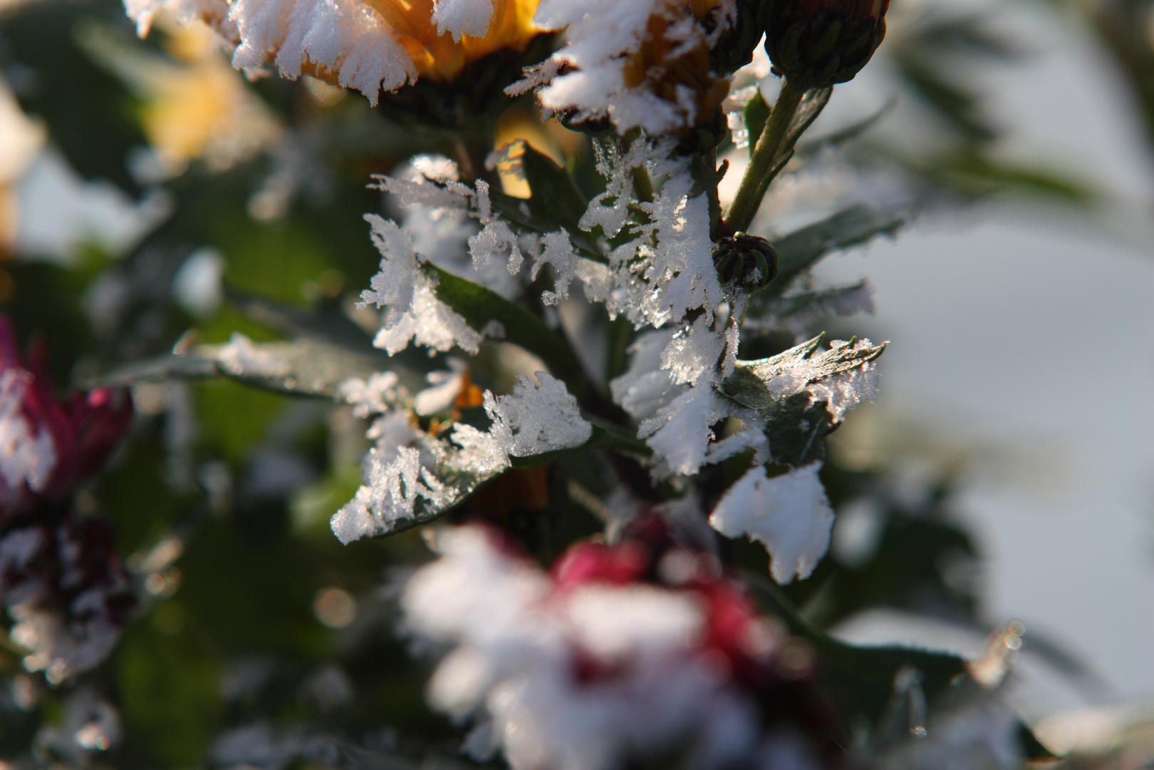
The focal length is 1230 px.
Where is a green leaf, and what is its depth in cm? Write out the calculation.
Pixel: (860, 663)
Opposite edges: (744, 577), (936, 697)
Size in pixels = √((936 − 744)² + (697 − 577)²) = 226 px
Actual size ≈ 2.9 cm
Depth = focal length × actual size / size in pixels = 1230 × 2.9 / 226 = 15.8 cm
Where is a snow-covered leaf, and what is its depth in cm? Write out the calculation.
Pixel: (828, 244)
Opposite edges: (749, 298), (910, 206)
Size in pixels = √((910 − 749)² + (298 − 206)²) = 185 px
Actual size ≈ 2.5 cm
Depth = focal length × actual size / size in pixels = 1230 × 2.5 / 185 = 16.6 cm
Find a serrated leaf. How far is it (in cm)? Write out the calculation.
Pixel: (795, 398)
Opposite edges: (765, 434), (850, 341)
Size in pixels = √((850 − 765)² + (434 − 341)²) = 126 px
Actual size ≈ 1.4 cm
Depth = focal length × actual size / size in pixels = 1230 × 1.4 / 126 = 13.7 cm
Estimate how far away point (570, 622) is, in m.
0.106
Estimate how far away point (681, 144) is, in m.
0.141
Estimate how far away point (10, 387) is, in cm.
17.7
